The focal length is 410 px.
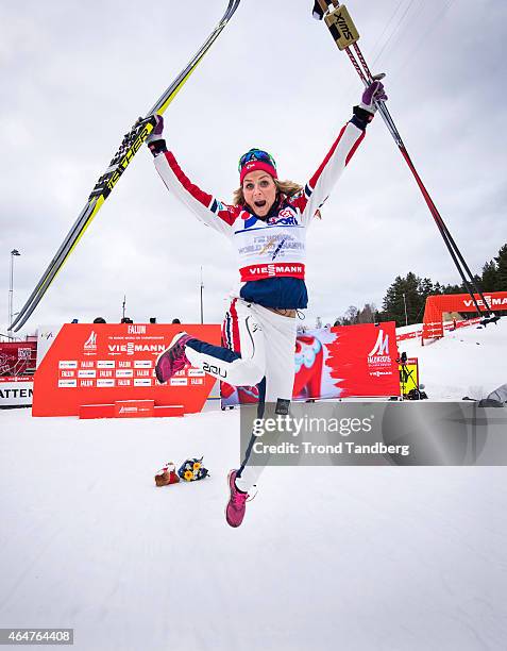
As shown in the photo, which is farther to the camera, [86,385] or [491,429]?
[86,385]

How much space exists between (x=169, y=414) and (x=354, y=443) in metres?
4.35

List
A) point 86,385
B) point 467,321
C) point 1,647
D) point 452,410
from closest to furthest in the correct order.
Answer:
point 1,647 < point 452,410 < point 86,385 < point 467,321

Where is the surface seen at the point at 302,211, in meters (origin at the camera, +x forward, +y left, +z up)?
(2.17, -0.26, 0.60)

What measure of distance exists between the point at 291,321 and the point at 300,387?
24.0 ft

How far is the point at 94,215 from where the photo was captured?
2152mm

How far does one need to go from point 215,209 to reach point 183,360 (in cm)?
85

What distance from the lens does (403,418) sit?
5.72 m

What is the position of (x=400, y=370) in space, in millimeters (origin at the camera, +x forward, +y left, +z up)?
(9375, -3324, -1024)

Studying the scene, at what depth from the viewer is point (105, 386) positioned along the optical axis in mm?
8438

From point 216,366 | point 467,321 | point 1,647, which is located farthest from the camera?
point 467,321

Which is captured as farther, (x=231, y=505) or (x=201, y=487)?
(x=201, y=487)

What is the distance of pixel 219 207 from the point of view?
2262 mm

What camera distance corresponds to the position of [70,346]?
848cm

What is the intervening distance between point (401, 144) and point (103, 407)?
7.23 meters

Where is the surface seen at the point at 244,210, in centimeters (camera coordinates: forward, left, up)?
(222, 5, 62)

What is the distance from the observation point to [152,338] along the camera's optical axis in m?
8.67

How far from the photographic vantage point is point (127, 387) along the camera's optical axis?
8.48 metres

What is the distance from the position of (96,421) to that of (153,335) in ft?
6.85

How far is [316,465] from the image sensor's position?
3.93 m

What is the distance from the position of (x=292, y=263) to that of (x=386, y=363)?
8123 millimetres

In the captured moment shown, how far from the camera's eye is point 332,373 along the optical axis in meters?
9.54

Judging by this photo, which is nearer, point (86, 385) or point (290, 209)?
point (290, 209)
